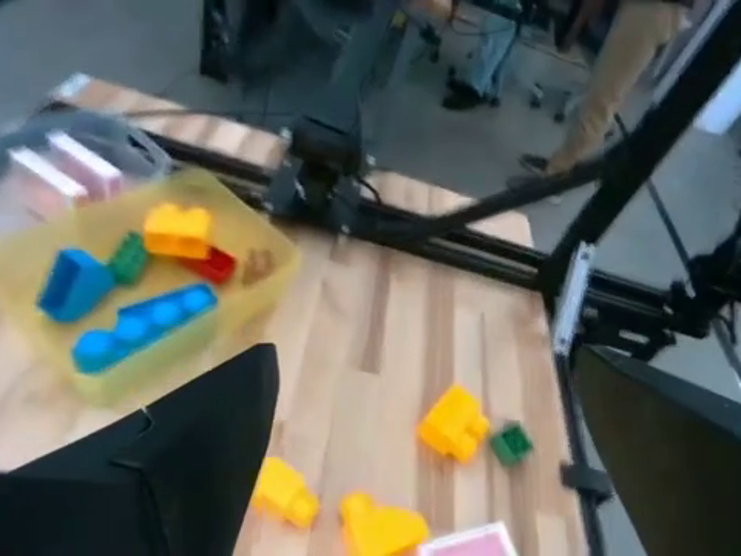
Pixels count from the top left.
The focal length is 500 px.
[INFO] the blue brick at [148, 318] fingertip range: 16.6 in
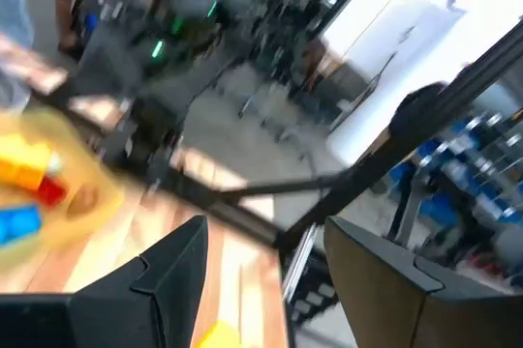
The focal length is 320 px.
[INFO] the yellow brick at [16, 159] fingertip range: 15.8 in
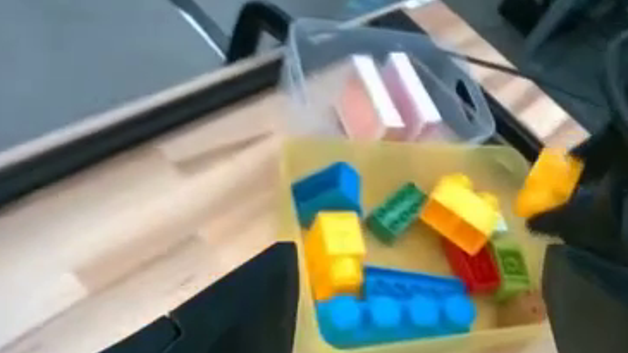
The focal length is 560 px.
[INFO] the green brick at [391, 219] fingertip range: 15.9 in
